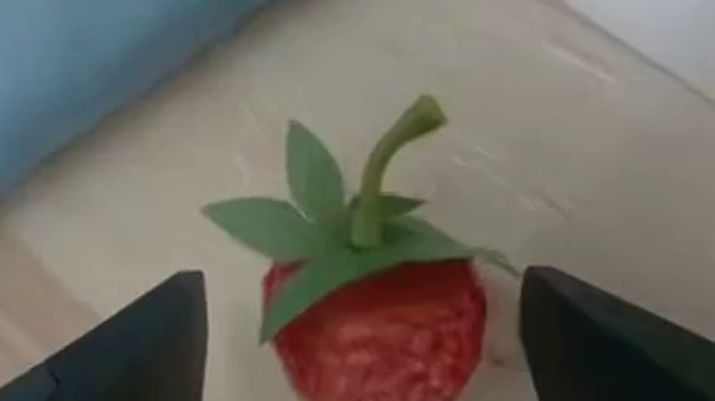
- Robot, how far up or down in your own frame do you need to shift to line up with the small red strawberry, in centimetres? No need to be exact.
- 1 centimetre up
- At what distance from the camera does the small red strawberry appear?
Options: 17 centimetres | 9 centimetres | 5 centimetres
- 9 centimetres
